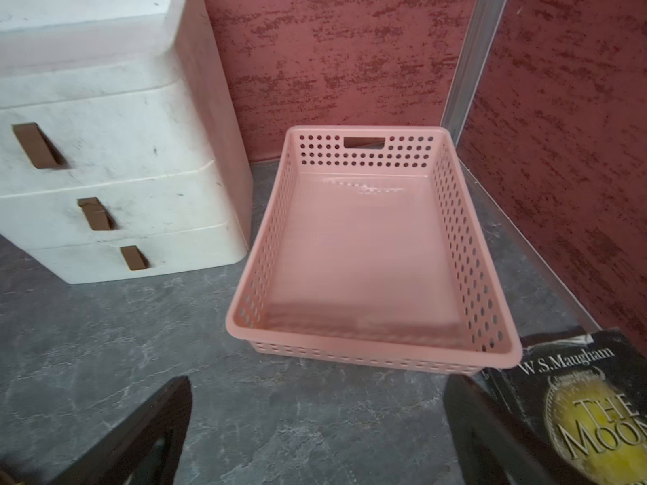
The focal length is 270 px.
1. How far into the scene is the spot at (232, 344), counting from the camera?
It's about 32.3 centimetres away.
2. Do you think the pink perforated plastic basket seen at (472, 252) or the spot at (586, 320) is closer to the camera?
Pretty sure it's the pink perforated plastic basket seen at (472, 252).
3. Check whether the distance from the camera to the spot at (469, 175) exceeds 100 centimetres. (yes/no)
no
4. So is the spot at (540, 120) further from the camera than 70 centimetres, would you say? (yes/no)
no
5. Depth to the spot at (472, 125), please.
54.5 centimetres from the camera.
6. How long would a straight line from the spot at (469, 175) to the pink perforated plastic basket seen at (472, 252) be?
roughly 30.6 centimetres
